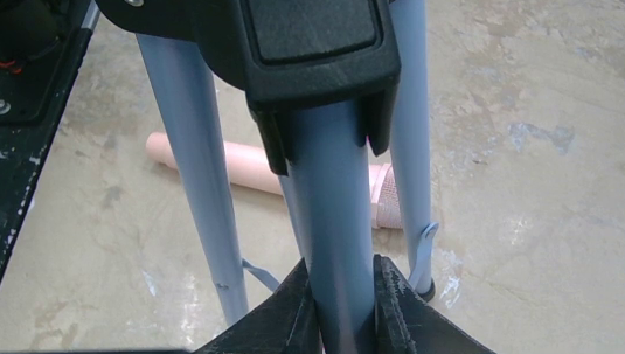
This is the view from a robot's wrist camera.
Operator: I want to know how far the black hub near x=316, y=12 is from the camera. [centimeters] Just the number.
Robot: 7.7
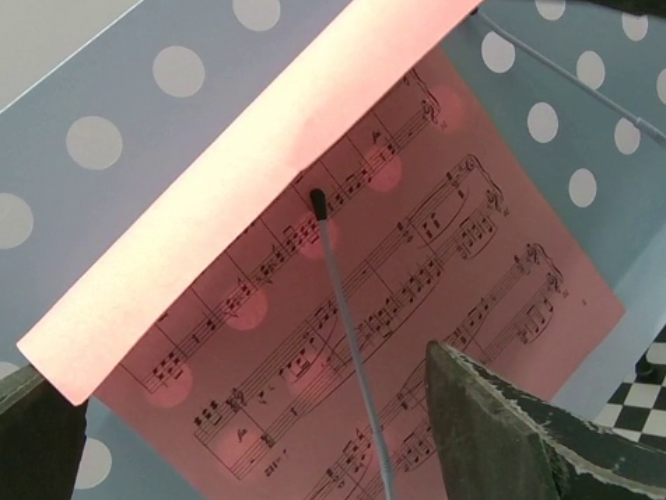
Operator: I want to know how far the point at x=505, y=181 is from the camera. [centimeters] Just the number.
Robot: 29.8
